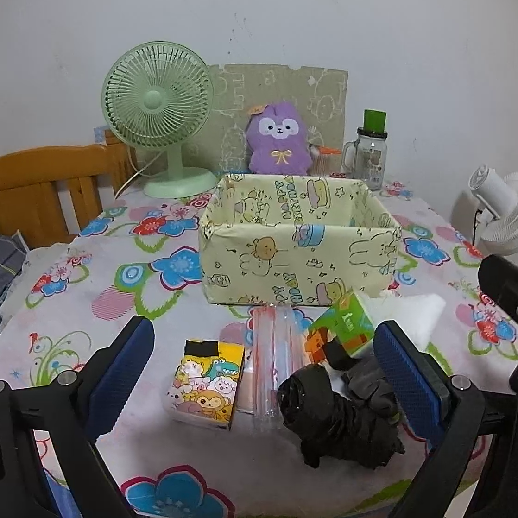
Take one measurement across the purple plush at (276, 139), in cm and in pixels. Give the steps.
Real size ≈ 13.5 cm
Edges: (247, 142), (306, 137)
Size in the image = √((306 - 247)² + (142 - 137)²) = 59 px
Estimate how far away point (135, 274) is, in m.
0.34
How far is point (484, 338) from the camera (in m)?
0.24
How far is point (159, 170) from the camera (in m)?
0.72
